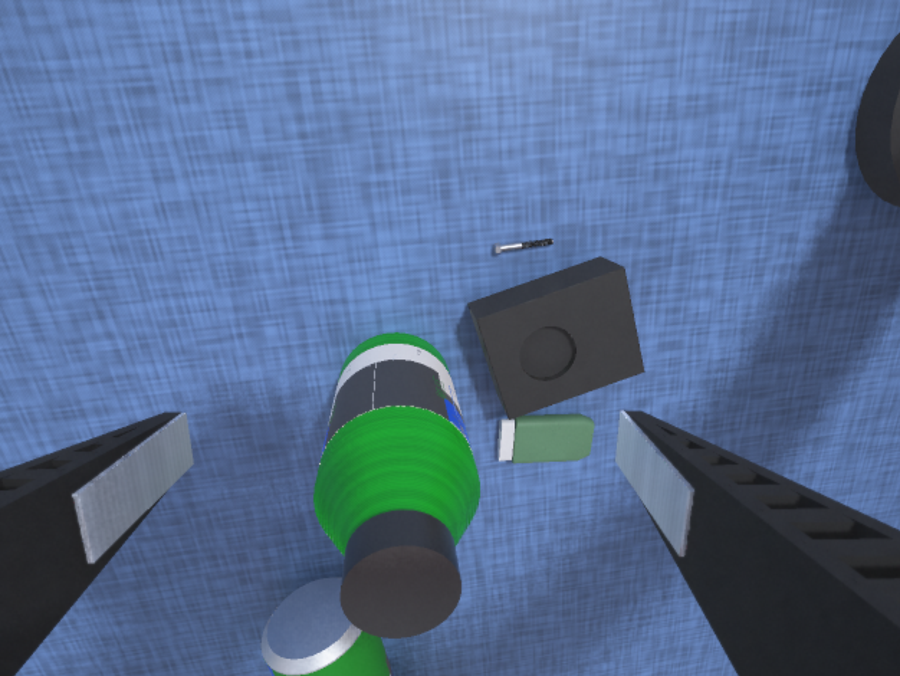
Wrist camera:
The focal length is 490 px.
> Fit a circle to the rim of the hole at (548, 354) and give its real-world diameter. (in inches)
1.0
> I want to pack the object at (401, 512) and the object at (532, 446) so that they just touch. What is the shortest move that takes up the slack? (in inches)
1.1
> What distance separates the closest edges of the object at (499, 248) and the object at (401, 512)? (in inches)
2.0
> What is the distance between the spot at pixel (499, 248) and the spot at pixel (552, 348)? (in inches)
2.0
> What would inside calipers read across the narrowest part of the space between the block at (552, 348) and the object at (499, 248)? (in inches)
0.5
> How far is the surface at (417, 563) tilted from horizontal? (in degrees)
0
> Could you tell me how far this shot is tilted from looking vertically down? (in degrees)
21
